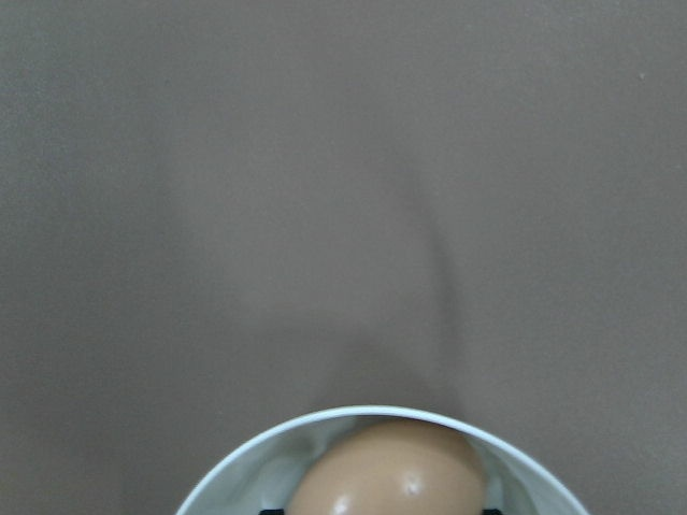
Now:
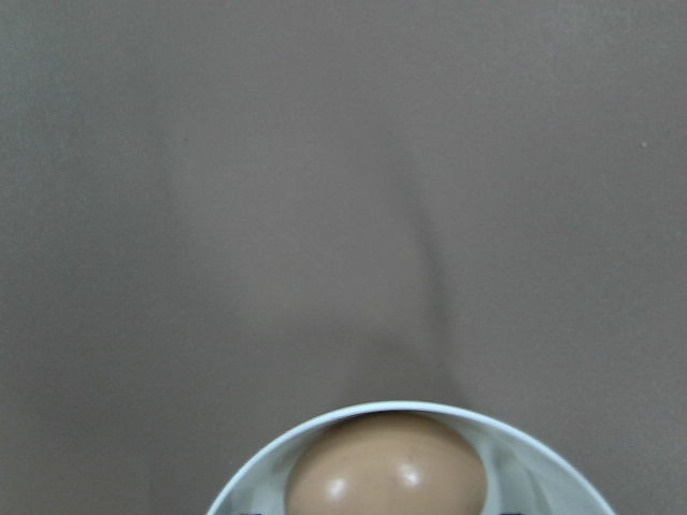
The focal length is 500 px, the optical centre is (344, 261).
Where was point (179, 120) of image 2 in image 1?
[159, 62]
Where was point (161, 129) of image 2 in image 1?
[141, 72]
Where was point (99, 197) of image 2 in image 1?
[78, 143]
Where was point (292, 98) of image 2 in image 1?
[277, 36]
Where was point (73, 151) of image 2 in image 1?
[50, 96]
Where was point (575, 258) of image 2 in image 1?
[572, 195]
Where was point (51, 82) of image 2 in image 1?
[26, 26]
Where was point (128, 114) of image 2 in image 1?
[106, 57]
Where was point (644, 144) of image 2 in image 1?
[642, 76]
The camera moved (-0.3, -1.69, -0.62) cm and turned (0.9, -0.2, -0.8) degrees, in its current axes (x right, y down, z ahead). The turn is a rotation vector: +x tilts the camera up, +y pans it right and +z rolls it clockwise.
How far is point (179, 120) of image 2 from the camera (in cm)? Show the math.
In image 1: (159, 62)
Lens distortion: small
Corrected for the turn = (159, 62) rotated by (-0.9, 0.2, 0.8) degrees = (165, 69)
Shift in y = 69 - 120 = -51 px
Pixels from centre = 69 - 261 = -192 px
Depth = (focal length * move down - pixels from centre * move ahead) / shift = (500 * (-1.69) - (-192) * (-0.62)) / (-51) = (-845 - 119.04) / (-51) = -964.04 / (-51) = 18.9 cm
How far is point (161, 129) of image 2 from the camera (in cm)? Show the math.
In image 1: (141, 72)
Lens distortion: small
Corrected for the turn = (141, 72) rotated by (-0.9, 0.2, 0.8) degrees = (147, 78)
Shift in y = 78 - 129 = -51 px
Pixels from centre = 78 - 261 = -183 px
Depth = (focal length * move down - pixels from centre * move ahead) / shift = (500 * (-1.69) - (-183) * (-0.62)) / (-51) = (-845 - 113.46) / (-51) = -958.46 / (-51) = 18.8 cm
